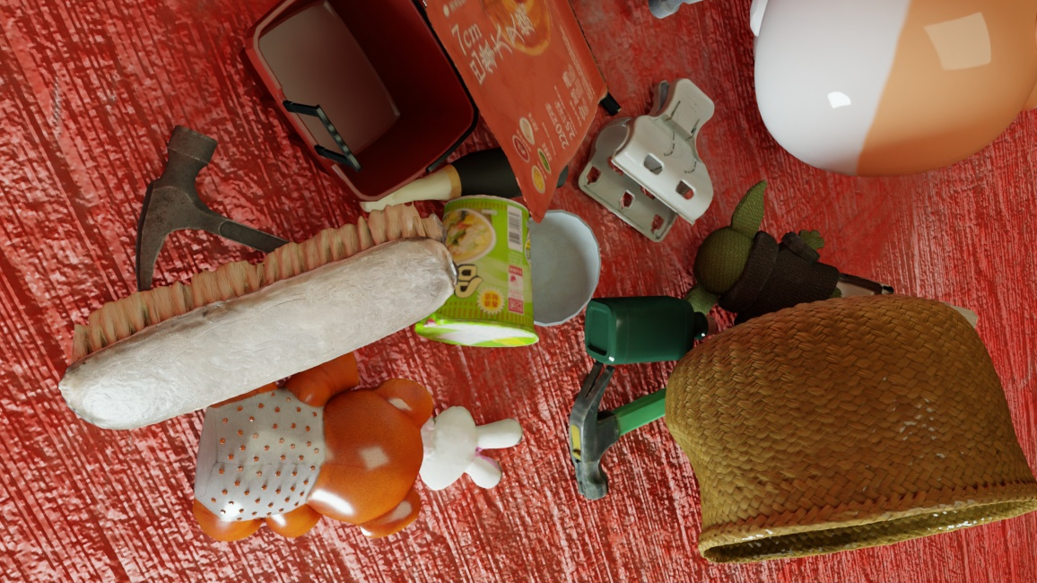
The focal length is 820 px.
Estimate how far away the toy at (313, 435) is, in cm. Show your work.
Opposite edges: (197, 452), (422, 452)
Actual size ≈ 17.6 cm
Apparent size = 422 - 197 = 225 px
Depth = focal length * actual size / apparent size = 820 * 17.6 / 225 = 64.1 cm
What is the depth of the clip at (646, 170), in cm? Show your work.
Opposite edges: (659, 83), (659, 241)
Actual size ≈ 15.3 cm
Apparent size = 241 - 83 = 158 px
Depth = focal length * actual size / apparent size = 820 * 15.3 / 158 = 79.4 cm
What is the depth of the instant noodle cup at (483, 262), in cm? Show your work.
Opposite edges: (476, 195), (476, 346)
Actual size ≈ 12.3 cm
Apparent size = 346 - 195 = 151 px
Depth = focal length * actual size / apparent size = 820 * 12.3 / 151 = 66.8 cm
